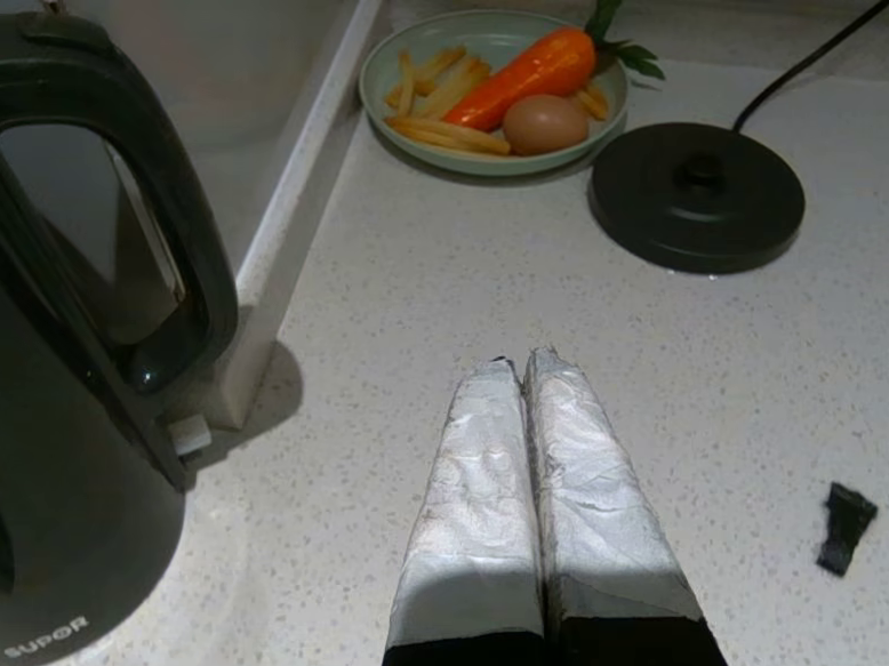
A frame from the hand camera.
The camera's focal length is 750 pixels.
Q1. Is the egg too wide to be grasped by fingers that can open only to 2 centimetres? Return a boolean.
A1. true

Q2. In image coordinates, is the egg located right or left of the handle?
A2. right

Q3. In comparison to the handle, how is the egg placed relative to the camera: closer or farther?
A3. farther

